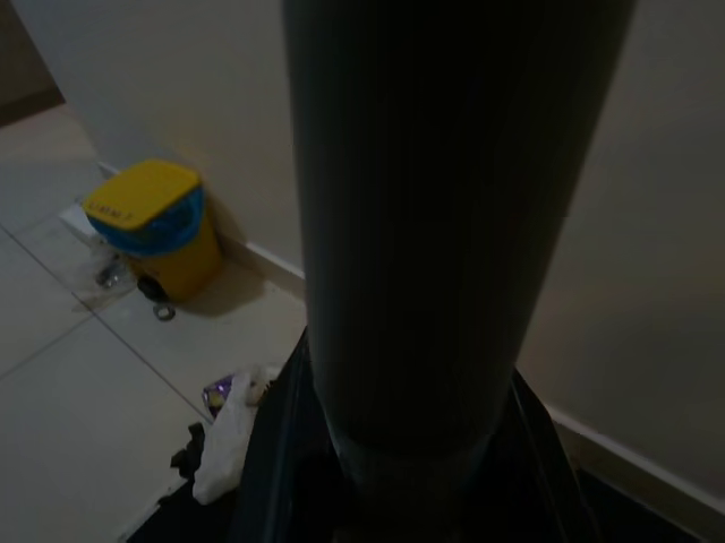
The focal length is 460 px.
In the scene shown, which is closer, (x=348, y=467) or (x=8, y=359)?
(x=348, y=467)

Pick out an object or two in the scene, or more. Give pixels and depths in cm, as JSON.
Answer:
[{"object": "thick dark pole", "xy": [436, 226], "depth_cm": 4.8}]

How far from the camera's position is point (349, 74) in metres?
0.04

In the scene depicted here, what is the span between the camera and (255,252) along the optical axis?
1081 mm

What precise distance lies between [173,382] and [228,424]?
25.5 cm

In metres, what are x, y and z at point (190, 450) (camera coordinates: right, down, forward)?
(-0.290, 0.304, 0.767)

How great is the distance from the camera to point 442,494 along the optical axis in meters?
0.07

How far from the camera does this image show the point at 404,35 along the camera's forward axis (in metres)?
0.04

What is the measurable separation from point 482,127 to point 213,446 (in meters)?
0.78

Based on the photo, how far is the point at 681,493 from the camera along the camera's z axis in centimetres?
64.2

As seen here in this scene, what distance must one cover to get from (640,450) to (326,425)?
76.6cm

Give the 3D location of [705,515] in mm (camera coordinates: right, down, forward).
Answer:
(489, 347, 635)

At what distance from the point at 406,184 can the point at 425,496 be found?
45mm

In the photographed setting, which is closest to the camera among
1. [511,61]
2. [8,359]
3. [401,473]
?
[511,61]

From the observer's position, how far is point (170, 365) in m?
0.97

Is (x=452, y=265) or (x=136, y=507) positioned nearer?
(x=452, y=265)

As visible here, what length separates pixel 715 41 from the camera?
0.34m

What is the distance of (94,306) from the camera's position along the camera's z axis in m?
1.11
